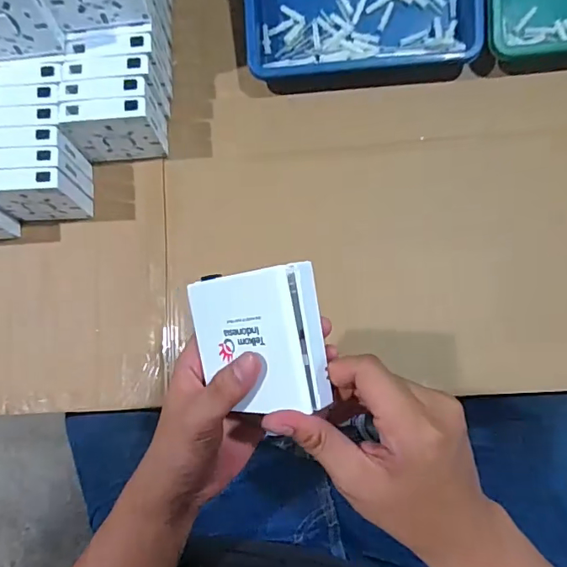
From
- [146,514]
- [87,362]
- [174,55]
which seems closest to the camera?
[146,514]

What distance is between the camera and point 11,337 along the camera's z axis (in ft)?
1.697

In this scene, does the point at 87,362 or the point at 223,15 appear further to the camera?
the point at 223,15

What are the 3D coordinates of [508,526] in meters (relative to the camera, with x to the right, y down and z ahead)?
(0.136, 0.148, 0.291)

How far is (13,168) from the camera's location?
1.504 ft

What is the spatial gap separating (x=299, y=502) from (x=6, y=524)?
44.18 inches

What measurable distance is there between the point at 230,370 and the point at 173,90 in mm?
397

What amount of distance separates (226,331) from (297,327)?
52 millimetres

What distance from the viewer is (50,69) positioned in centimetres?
47.4

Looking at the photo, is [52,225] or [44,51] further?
[52,225]

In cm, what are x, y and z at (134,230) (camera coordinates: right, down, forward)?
(-16.7, -5.8, 53.1)

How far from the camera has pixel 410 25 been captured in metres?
0.544

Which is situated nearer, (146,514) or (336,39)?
(146,514)

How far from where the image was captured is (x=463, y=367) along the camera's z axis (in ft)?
1.596

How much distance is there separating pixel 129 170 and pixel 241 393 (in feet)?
1.190

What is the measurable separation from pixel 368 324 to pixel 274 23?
1.120 ft

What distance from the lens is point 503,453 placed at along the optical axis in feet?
1.548

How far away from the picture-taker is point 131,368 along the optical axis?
502 millimetres

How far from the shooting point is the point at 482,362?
0.485 metres

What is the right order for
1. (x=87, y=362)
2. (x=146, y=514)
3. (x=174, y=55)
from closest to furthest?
(x=146, y=514), (x=87, y=362), (x=174, y=55)

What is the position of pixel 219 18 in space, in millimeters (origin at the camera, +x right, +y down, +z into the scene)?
(-75, -302, 574)

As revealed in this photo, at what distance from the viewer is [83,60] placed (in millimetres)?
477

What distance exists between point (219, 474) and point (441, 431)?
16.3cm
